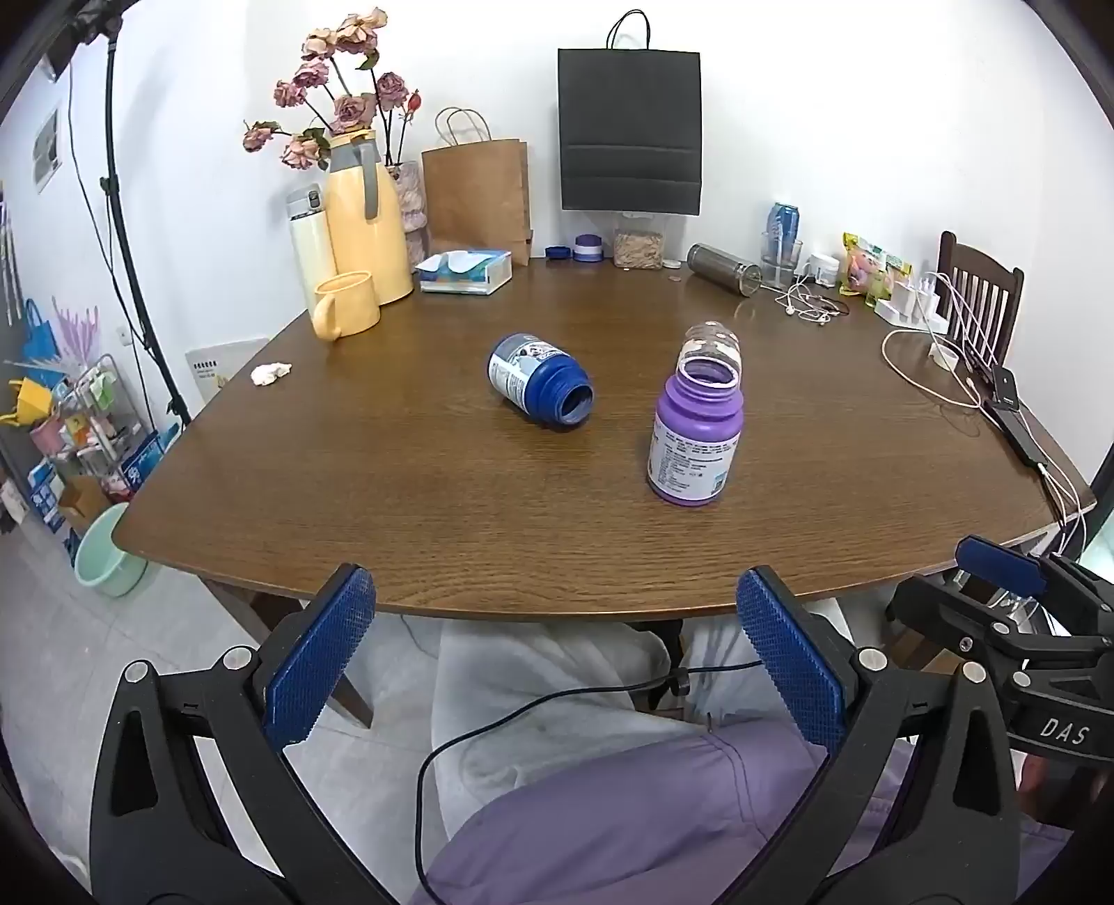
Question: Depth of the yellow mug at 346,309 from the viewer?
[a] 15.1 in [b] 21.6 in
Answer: b

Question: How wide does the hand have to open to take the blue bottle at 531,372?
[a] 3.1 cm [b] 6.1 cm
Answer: b

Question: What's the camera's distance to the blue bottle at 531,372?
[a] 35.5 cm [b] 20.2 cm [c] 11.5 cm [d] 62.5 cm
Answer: a

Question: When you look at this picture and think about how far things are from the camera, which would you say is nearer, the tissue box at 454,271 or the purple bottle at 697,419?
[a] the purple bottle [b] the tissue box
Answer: a

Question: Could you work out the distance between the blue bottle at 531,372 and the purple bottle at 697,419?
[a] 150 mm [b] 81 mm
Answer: a

